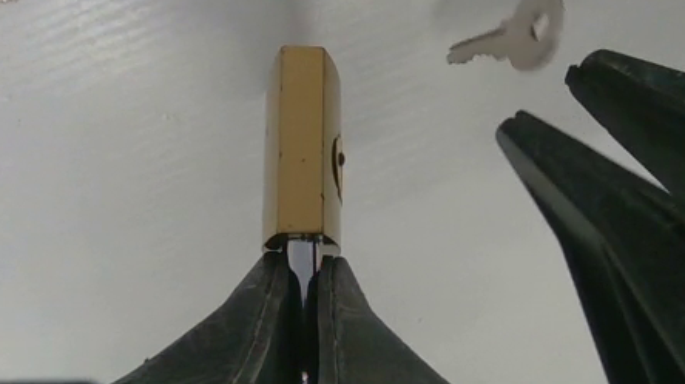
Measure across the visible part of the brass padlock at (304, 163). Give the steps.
Actual size ≈ 4.0 cm
Edges: (302, 238), (309, 46)
Size in pixels = √((309 − 302)² + (238 − 46)²) = 192 px
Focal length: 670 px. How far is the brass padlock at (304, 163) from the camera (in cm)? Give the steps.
Distance from the camera = focal length × actual size ÷ size in pixels = 670 × 4.0 ÷ 192 = 14.0 cm
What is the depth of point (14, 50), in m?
0.173
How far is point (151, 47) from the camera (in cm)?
17.9
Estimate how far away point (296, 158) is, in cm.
13.1
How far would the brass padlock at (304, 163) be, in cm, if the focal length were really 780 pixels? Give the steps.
Distance from the camera = focal length × actual size ÷ size in pixels = 780 × 4.0 ÷ 192 = 16.2 cm
